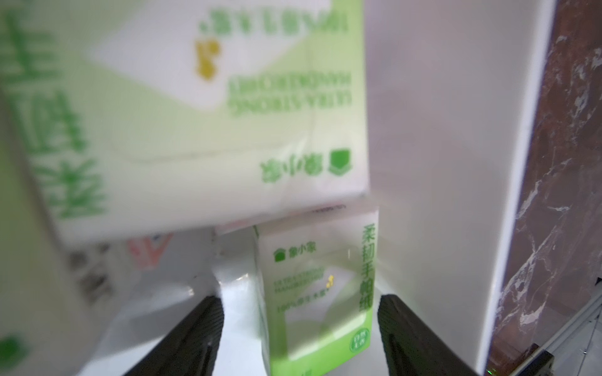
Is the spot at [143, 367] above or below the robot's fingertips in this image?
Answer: below
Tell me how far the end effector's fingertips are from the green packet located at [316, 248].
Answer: around 3 centimeters
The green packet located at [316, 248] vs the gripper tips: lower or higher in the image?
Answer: higher
